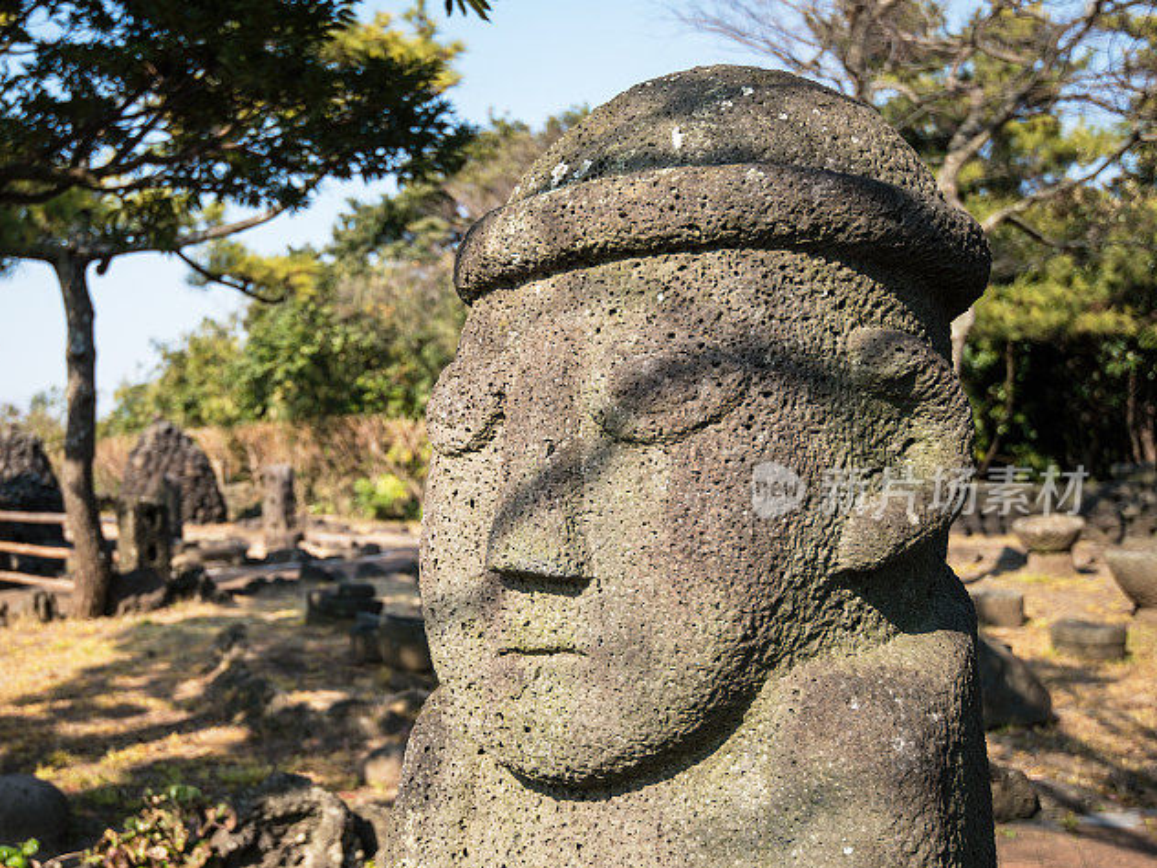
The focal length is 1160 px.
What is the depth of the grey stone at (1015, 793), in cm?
459.4
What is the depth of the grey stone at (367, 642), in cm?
849.2
